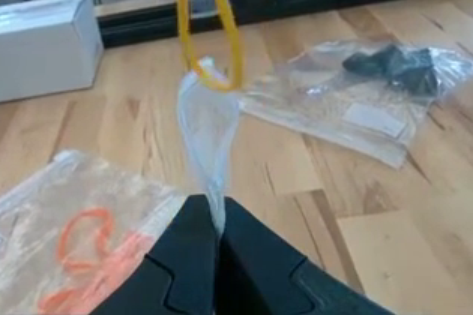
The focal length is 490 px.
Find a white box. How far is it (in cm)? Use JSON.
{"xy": [18, 50], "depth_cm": 51.1}
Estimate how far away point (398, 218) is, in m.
0.306
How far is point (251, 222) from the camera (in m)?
0.089
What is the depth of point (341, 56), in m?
0.481
